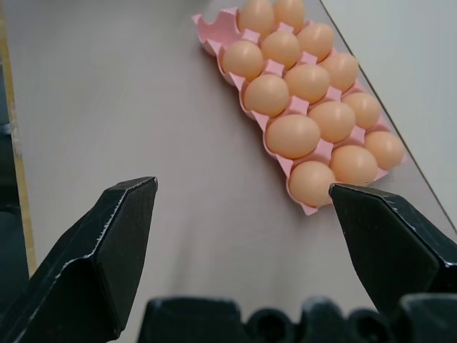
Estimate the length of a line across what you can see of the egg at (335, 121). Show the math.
Actual size ≈ 3.8 cm
Opposite edges: (323, 103), (345, 137)
Apparent size = √((345 - 323)² + (137 - 103)²) = 40 px
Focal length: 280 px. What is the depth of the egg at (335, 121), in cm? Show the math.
Depth = focal length × actual size / apparent size = 280 × 3.8 / 40 = 26.6 cm
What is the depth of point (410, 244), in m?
0.064
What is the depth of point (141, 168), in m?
0.236
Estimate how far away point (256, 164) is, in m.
0.269
